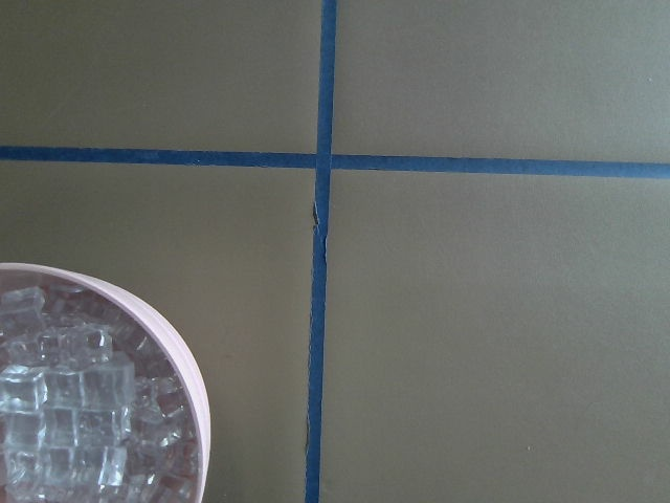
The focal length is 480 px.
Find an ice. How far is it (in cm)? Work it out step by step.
Position in the image: (22, 383)
Edges: (23, 366), (23, 410)
Span in pixels = 410 - 366 = 44 px
True span: about 2.6 cm
Depth = focal length * true span / span in pixels = 480 * 2.6 / 44 = 28.4 cm
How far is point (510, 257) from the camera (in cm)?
33.6
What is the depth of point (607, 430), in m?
0.339
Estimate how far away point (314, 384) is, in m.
0.344
